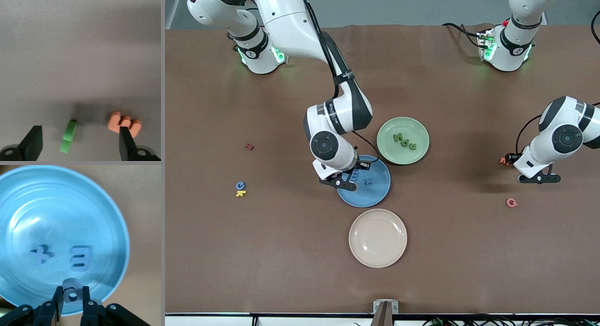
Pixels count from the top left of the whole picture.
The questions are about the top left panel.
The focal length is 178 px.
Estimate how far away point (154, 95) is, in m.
0.18
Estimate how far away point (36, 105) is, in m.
0.20
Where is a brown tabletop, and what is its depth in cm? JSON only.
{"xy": [81, 52], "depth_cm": 17.4}
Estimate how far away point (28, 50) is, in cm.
18.0
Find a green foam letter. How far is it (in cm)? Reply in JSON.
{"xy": [68, 136], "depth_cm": 18.5}
